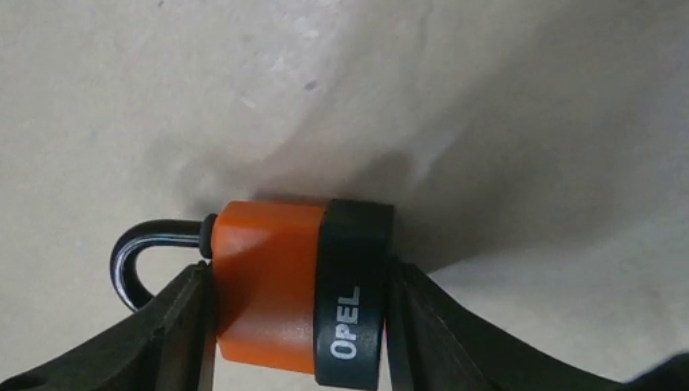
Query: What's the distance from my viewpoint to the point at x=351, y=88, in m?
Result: The point at x=351, y=88 sits about 0.127 m away.
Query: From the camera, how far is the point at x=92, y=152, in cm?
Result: The camera is 16.6 cm from the point at x=92, y=152.
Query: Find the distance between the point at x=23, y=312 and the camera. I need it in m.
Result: 0.240 m from the camera.
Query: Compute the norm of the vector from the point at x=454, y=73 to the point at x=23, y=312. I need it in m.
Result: About 0.213 m apart.
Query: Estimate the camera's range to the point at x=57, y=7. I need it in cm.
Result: 13.8 cm from the camera.
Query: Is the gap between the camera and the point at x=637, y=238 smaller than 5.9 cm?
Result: no
